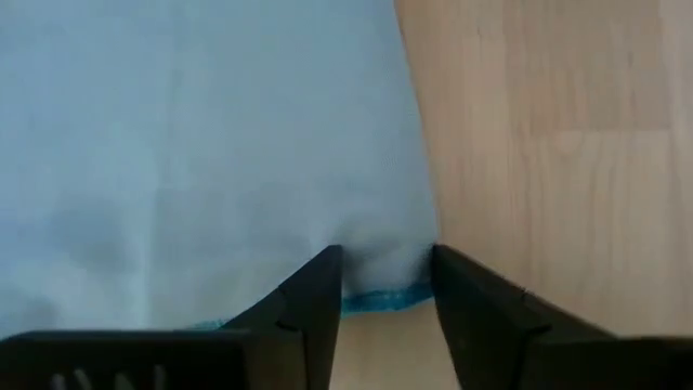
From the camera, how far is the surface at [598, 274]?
4.1 in

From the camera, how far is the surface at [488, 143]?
4.5 in

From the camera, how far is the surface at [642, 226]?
4.1 in

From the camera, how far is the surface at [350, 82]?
4.8 in

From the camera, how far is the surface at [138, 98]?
5.3 in

